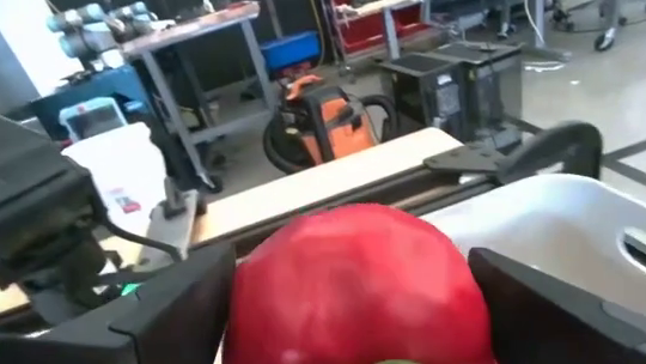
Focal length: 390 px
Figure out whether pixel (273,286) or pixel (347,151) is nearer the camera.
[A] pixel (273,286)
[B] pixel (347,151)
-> A
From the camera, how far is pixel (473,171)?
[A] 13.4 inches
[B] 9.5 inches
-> A
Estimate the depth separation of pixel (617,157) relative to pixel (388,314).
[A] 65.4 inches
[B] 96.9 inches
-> A
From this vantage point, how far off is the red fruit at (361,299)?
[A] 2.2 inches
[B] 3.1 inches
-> B
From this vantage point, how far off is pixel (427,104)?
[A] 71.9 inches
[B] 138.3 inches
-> A
